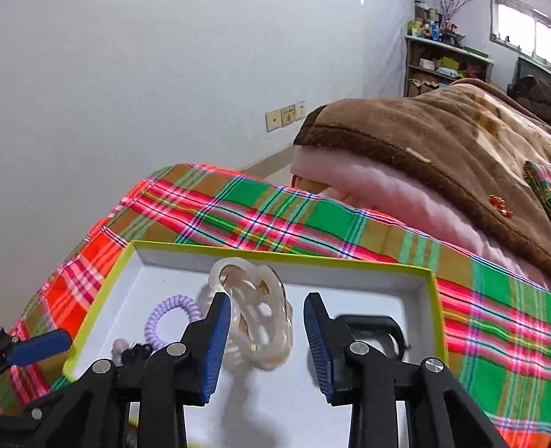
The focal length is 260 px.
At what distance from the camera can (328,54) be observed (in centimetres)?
109.4

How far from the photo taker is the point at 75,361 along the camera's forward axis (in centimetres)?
14.1

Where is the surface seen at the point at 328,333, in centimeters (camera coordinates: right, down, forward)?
(2.0, 4.0, 8.7)

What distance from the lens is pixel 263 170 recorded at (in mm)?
1223

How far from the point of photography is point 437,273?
20.2cm

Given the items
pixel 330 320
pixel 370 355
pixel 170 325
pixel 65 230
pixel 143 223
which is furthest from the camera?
pixel 65 230

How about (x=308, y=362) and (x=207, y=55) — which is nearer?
(x=308, y=362)

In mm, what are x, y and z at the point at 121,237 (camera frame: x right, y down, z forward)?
(-190, 15, 274)

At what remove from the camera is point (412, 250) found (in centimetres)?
22.3

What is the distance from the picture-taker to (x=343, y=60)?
1177 millimetres

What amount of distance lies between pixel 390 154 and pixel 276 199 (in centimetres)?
18.5

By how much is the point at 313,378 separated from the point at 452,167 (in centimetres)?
36.3

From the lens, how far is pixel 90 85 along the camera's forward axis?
20.83 inches

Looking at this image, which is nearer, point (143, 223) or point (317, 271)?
point (317, 271)

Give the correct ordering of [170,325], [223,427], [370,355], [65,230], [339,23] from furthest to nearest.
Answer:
1. [339,23]
2. [65,230]
3. [170,325]
4. [223,427]
5. [370,355]

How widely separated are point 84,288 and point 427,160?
47.4 cm

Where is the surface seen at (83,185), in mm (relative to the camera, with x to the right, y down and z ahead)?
(-638, -137, 667)

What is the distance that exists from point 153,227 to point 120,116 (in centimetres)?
62.1

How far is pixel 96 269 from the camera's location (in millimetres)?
238

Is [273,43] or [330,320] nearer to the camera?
[330,320]

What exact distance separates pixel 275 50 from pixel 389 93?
118.4 cm

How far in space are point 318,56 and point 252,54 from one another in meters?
0.402

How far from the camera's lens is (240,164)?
1110mm
